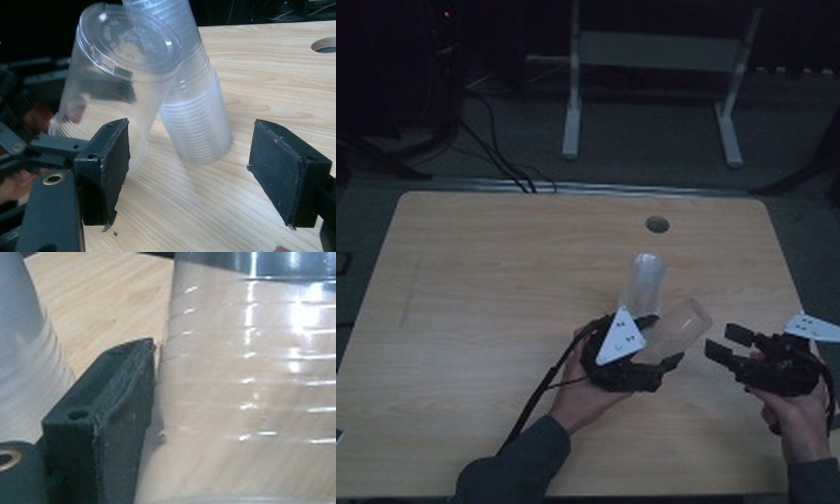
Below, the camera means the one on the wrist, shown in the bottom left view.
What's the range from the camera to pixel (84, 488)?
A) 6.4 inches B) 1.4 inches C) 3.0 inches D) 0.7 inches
C

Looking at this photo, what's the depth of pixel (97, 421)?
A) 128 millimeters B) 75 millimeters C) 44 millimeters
B

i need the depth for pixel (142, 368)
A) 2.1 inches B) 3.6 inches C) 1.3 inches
B

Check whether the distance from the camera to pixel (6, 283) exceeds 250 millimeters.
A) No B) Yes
A

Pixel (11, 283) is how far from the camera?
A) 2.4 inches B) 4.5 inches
B

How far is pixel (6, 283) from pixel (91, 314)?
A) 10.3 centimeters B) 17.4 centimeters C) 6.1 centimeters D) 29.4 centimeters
D

